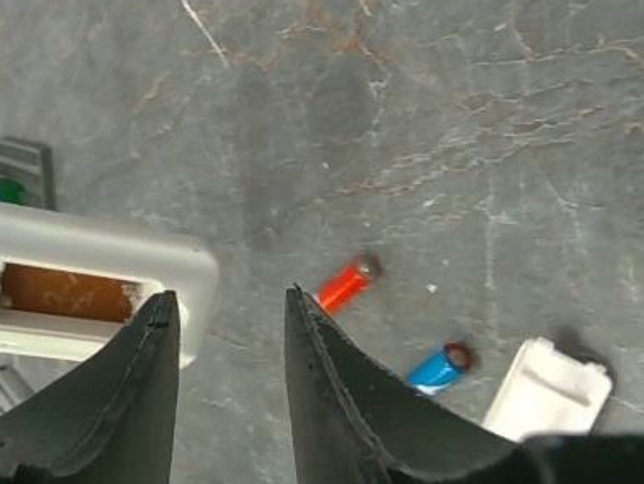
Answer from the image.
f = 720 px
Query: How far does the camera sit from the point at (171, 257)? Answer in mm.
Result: Roughly 234 mm.
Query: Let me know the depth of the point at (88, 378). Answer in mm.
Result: Around 94 mm.
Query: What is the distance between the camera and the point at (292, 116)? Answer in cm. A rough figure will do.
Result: Roughly 28 cm from the viewpoint.
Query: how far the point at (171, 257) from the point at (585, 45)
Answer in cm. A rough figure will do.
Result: Approximately 14 cm.
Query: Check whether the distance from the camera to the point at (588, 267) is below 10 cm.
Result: No
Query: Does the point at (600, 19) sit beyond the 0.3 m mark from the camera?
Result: No
